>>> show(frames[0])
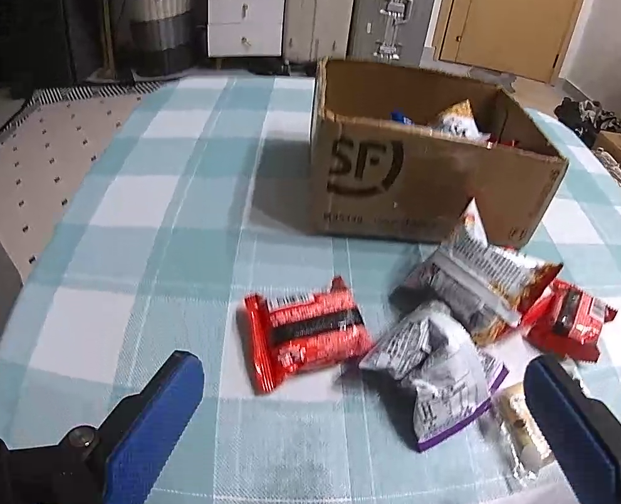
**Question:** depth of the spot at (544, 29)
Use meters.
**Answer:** 2.183 m.

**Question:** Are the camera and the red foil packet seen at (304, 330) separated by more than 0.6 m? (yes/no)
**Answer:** No.

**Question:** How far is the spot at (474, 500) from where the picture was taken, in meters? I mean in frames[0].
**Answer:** 0.207 m.

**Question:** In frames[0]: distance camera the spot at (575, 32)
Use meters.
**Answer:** 2.126 m.

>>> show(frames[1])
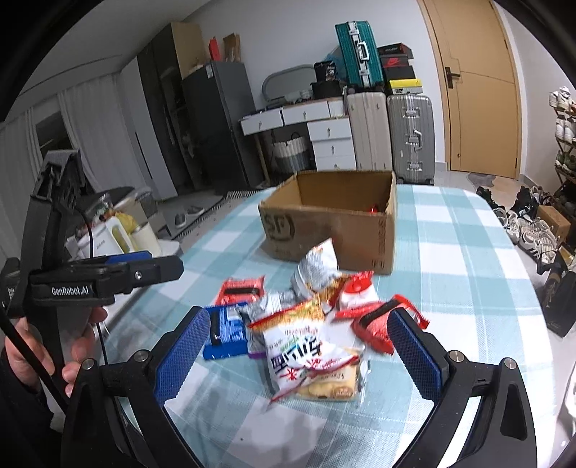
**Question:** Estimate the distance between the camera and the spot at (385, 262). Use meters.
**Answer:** 0.318 m.

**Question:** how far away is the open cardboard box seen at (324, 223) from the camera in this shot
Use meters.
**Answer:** 0.326 m.

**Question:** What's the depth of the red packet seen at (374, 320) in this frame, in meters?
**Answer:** 0.239 m.

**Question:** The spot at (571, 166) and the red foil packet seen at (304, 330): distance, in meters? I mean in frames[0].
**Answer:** 0.548 m.

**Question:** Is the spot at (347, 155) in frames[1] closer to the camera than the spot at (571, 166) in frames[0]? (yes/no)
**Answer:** No.

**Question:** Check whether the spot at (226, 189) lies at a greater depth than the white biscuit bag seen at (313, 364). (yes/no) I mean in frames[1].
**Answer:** Yes.

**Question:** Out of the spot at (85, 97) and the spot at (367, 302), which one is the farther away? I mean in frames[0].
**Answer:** The spot at (85, 97).

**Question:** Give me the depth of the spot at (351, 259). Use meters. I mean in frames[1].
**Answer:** 0.343 m.

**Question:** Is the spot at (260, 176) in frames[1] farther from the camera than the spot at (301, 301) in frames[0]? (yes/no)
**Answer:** Yes.

